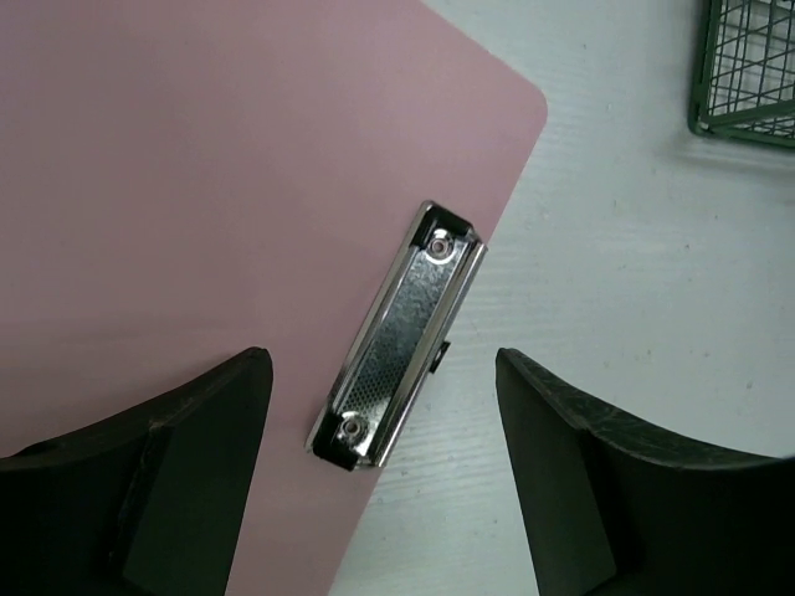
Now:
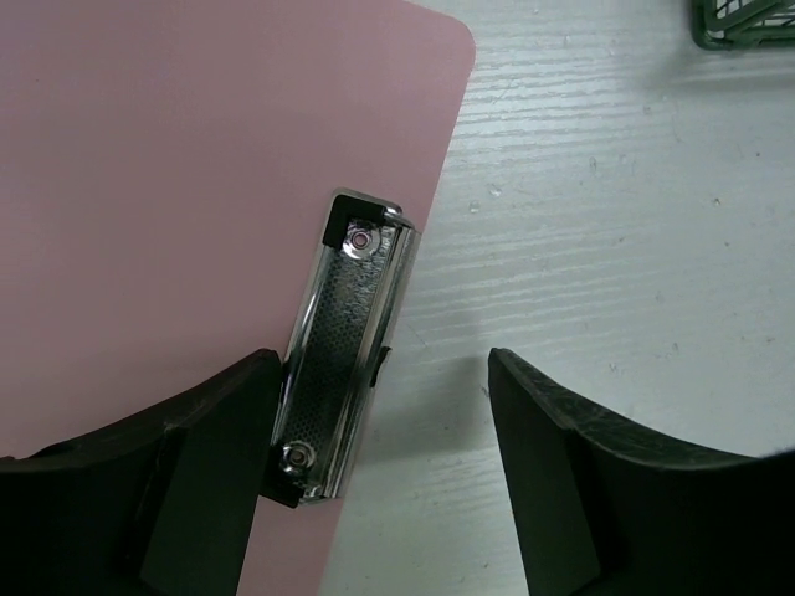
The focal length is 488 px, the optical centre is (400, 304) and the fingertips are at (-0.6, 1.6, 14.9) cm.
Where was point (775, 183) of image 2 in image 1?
[724, 240]
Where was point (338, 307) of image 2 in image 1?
[411, 300]
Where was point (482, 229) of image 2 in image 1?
[532, 242]
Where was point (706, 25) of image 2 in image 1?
[698, 117]
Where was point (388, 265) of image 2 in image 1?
[457, 272]
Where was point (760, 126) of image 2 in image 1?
[720, 196]
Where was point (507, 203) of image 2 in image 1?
[552, 224]
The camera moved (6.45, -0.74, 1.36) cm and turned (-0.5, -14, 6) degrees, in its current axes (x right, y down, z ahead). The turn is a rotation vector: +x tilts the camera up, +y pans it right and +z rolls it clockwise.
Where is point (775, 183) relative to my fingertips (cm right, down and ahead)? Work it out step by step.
Match in image 1: (724, 240)
Lens distortion: small
Corrected for the turn = (724, 240) rotated by (0.5, 14, -6) degrees = (923, 172)
Disparity in x = 923 - 775 = 148 px
Pixels from centre = 923 - 400 = 523 px
Depth = (focal length * move right - pixels from centre * move ahead) / disparity = (488 * 6.45 - 523 * 1.36) / 148 = (3147.6 - 711.28) / 148 = 2436.32 / 148 = 16.5 cm
Right of the camera ≈ 12.9 cm
Down from the camera ≈ -4.2 cm
From the fingertips = (right, down, depth) - fingertips = (12.9, -4.2, 16.5) - (-0.6, 1.6, 14.9) = (13.5, -5.8, 1.6) cm
Between the fingers? no
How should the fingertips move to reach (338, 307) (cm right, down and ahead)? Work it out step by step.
Match in image 1: (411, 300)
Lens distortion: small
Corrected for the turn = (411, 300) rotated by (0.5, 14, -6) degrees = (532, 288)
Disparity in x = 532 - 338 = 194 px
Pixels from centre = 532 - 400 = 132 px
Depth = (focal length * move right - pixels from centre * move ahead) / disparity = (488 * 6.45 - 132 * 1.36) / 194 = (3147.6 - 179.52) / 194 = 2968.08 / 194 = 15.3 cm
Right of the camera = (x - centre x) * depth / focal length = (338 - 400) * 15.3 / 488 = -1.9 cm
Down from the camera = (y - centre y) * depth / focal length = (307 - 304) * 15.3 / 488 = 0.1 cm
From the fingertips = (right, down, depth) - fingertips = (-1.9, 0.1, 15.3) - (-0.6, 1.6, 14.9) = (-1.3, -1.5, 0.4) cm
Between the fingers? maybe
